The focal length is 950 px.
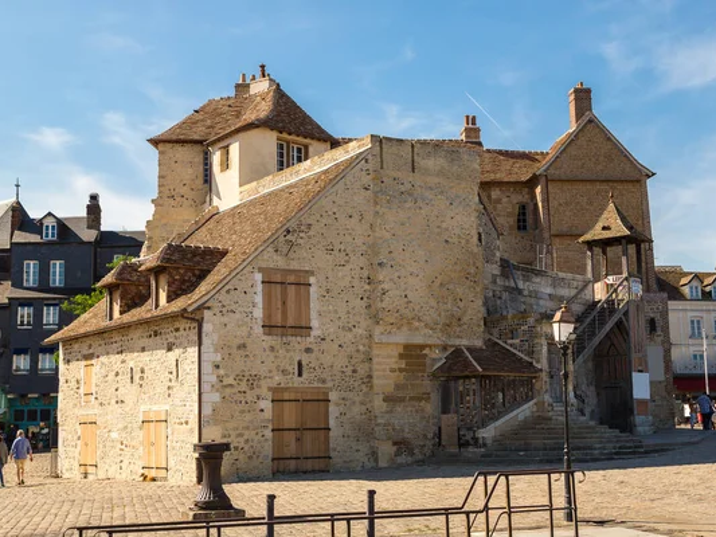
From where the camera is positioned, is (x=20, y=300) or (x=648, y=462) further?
(x=20, y=300)

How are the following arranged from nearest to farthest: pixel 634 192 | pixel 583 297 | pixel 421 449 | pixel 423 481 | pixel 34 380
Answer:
pixel 423 481
pixel 421 449
pixel 583 297
pixel 634 192
pixel 34 380

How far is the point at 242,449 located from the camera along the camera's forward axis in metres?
19.2

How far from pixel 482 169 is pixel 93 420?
736 inches

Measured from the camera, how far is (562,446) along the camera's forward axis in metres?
20.7

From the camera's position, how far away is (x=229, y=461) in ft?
62.3

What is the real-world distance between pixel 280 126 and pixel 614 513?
1646 cm

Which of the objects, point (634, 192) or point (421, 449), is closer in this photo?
point (421, 449)

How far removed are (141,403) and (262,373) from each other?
12.0 feet

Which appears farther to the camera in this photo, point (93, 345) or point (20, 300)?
point (20, 300)

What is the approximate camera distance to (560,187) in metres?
35.6

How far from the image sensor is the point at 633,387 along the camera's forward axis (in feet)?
84.5

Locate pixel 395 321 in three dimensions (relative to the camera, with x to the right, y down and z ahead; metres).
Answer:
(0.84, 1.19, 21.33)

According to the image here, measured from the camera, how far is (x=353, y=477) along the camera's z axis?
18.7 metres

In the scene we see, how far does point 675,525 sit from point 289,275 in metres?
10.6

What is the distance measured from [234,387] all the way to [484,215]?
11.7 m

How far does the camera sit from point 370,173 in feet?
70.8

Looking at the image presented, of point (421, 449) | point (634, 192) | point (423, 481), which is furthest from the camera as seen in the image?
point (634, 192)

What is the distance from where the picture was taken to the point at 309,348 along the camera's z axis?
20283 mm

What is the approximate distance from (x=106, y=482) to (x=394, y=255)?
8.23 metres

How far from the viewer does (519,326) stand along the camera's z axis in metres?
23.8

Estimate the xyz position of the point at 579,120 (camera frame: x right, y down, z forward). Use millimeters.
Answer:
(8525, -5709, 36669)

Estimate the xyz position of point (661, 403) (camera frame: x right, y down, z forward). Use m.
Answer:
(10.64, 4.73, 33.42)
